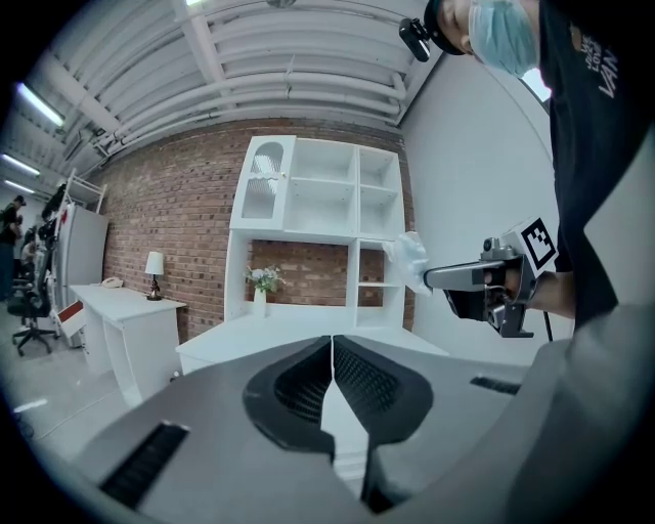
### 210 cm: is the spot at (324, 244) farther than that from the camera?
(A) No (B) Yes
A

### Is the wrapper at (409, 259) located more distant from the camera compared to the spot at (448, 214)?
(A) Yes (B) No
B

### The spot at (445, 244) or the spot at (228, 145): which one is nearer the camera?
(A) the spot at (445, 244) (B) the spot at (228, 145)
A

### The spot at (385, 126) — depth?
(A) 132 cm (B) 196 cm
A

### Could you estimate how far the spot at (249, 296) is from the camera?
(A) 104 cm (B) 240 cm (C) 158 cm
A

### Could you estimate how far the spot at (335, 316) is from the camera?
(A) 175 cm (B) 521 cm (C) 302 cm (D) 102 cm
D

